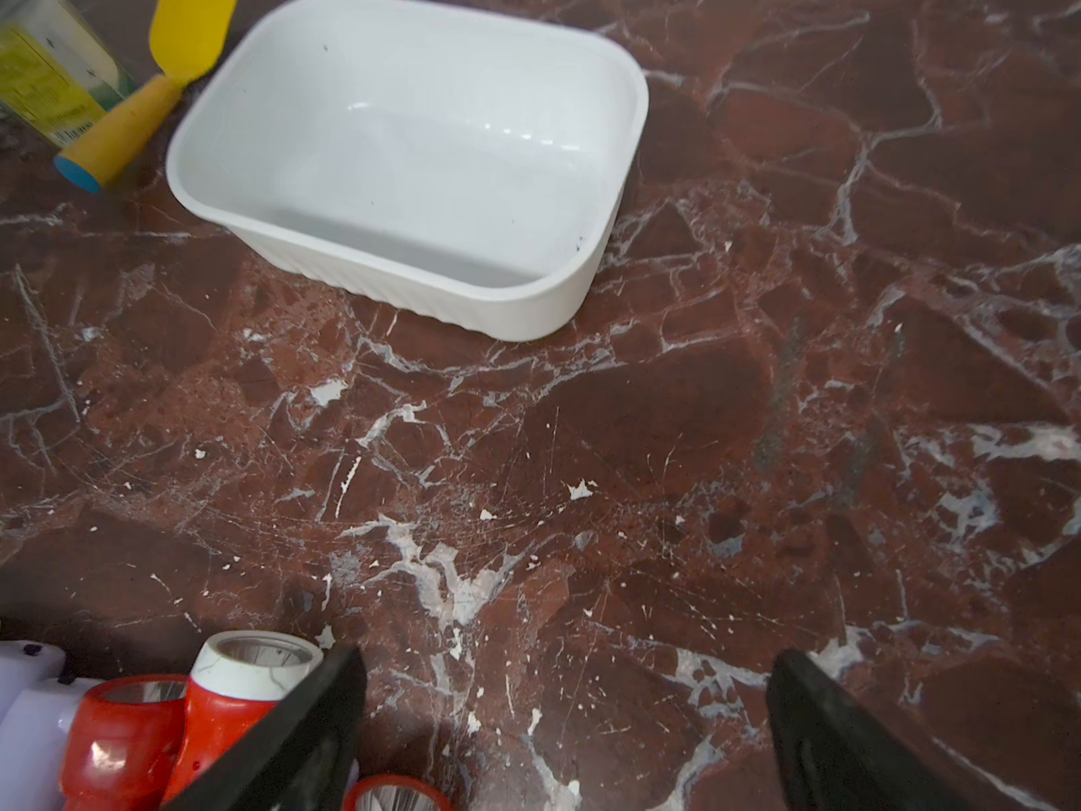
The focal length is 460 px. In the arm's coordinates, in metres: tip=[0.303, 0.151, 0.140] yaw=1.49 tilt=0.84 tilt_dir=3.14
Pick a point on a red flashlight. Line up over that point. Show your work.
Red flashlight: at (128, 724)
Where the gripper would land: (587, 631)
Error right in the picture ~ -0.183 m
Error up in the picture ~ -0.033 m
Picture right, in the arm's axes = (cos(yaw), sin(yaw)) = (cos(1.49), sin(1.49)) = (0.081, 0.997)
Picture up, in the arm's axes = (-sin(yaw), cos(yaw)) = (-0.997, 0.081)
Move = error right * picture right + error up * picture up = -0.183 * (0.081, 0.997) + (-0.033) * (-0.997, 0.081) = (0.018, -0.185) m
Target = tip + move = (0.303, 0.151) + (0.018, -0.185) = (0.321, -0.034) m
Distance to move = sqrt(0.018**2 + (-0.185)**2) = 0.186 m
Lined up before the move (within 0.02 m)? 0.186 >= 0.02, so no
